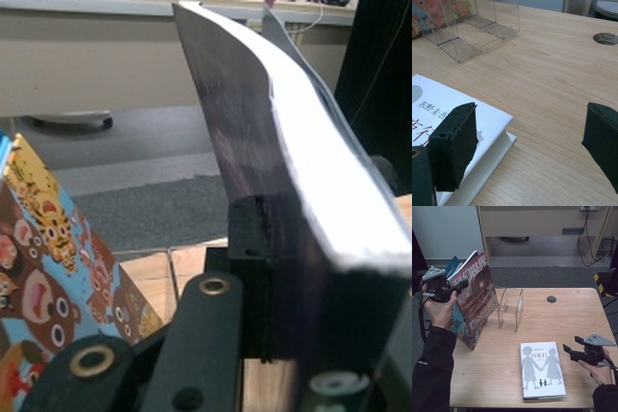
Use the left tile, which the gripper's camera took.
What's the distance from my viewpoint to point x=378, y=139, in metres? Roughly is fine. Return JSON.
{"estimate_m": 1.61}
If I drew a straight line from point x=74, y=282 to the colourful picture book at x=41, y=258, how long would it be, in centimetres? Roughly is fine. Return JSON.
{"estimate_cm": 3}
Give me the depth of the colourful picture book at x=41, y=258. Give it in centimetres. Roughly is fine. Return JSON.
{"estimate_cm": 21}
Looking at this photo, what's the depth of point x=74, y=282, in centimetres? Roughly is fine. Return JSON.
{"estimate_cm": 24}
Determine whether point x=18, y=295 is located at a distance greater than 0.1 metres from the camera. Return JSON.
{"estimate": true}
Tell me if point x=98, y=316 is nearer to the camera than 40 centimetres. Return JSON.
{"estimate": true}
